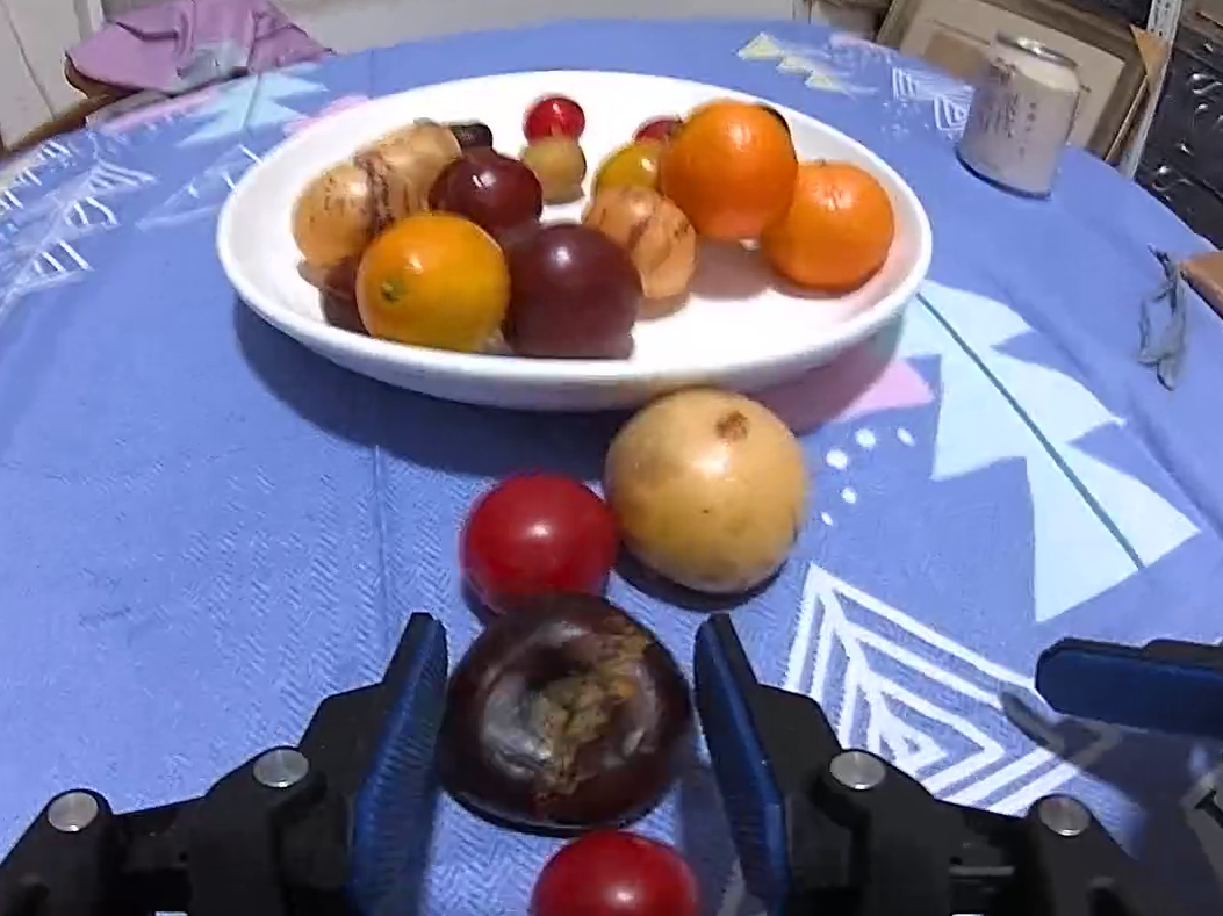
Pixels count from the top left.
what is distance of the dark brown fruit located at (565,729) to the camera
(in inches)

4.1 in

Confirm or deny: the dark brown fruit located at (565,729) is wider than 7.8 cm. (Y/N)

N

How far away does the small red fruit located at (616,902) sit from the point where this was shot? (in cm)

9.0 cm

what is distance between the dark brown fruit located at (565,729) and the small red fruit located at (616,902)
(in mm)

28 mm

